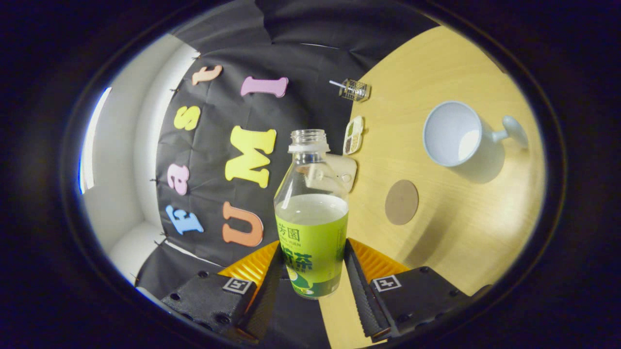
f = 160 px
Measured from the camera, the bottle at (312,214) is 104mm away.
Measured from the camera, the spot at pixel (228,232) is 866mm away.
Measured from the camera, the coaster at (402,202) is 283mm away.
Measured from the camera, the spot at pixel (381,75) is 445mm away.
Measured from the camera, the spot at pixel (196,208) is 830mm away.
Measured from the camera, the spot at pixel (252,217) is 863mm away.
